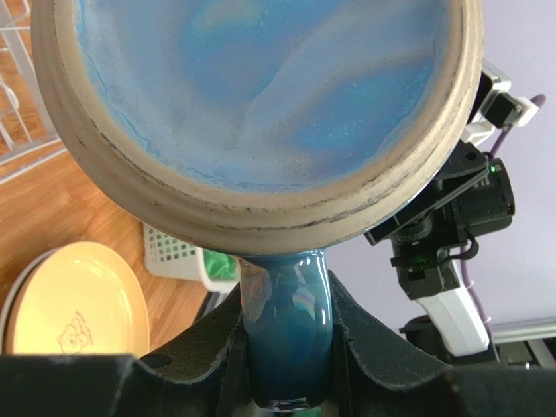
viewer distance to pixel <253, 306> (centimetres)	9.0
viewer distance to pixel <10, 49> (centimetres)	44.7
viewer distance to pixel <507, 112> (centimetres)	32.5
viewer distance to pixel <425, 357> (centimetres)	7.2
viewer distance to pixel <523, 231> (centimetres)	86.3
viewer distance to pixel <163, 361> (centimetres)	7.1
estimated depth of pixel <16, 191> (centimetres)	42.8
